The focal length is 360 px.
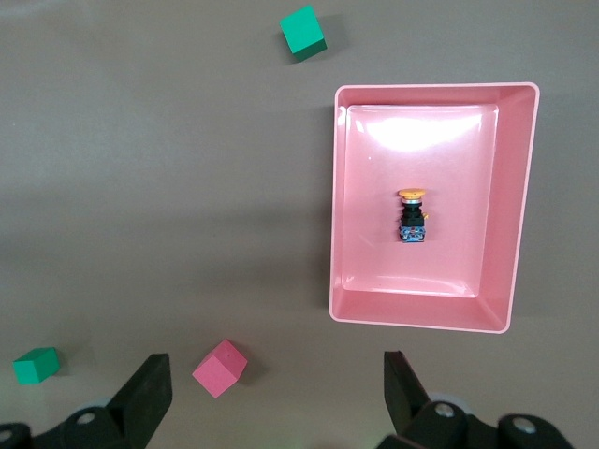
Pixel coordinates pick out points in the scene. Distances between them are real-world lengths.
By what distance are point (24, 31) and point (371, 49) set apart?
0.590 meters

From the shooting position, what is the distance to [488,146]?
1.741ft

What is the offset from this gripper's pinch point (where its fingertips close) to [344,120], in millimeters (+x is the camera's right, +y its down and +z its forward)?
(76, -219, 380)

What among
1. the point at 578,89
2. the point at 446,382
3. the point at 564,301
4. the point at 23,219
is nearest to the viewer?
the point at 578,89

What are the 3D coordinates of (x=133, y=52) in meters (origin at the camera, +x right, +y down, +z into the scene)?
(-0.279, -0.287, 0.594)

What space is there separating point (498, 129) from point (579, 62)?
0.432 feet

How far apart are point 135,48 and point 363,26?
14.60 inches

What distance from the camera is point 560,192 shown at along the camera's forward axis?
1.727 feet

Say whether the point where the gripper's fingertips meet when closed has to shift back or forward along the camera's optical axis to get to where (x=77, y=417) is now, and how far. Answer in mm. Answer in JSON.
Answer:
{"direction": "back", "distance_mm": 61}

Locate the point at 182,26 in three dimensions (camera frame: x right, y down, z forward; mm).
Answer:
(-191, -318, 572)

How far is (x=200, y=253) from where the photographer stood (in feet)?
2.109

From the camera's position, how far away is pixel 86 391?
748 mm

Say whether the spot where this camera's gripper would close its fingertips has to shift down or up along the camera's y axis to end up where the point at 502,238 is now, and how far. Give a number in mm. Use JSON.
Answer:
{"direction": "up", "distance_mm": 43}

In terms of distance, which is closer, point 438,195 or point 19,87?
point 438,195

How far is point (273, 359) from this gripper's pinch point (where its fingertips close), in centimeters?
53.2

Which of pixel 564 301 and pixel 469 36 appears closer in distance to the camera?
pixel 469 36

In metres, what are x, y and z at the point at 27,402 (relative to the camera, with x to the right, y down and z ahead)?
(-0.596, 0.385, 0.782)

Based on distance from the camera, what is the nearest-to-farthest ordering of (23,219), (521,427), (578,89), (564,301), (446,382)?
(521,427), (578,89), (564,301), (446,382), (23,219)

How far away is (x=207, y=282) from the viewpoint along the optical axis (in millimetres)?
652

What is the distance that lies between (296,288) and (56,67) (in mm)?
565

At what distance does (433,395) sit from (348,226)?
33.0 cm

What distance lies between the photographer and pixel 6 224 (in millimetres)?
701

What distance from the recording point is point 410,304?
0.561 meters

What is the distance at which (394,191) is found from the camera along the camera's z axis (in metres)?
0.568

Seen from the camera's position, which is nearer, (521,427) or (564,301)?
(521,427)

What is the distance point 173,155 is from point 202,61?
0.529 feet

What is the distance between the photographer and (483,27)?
1.651 ft
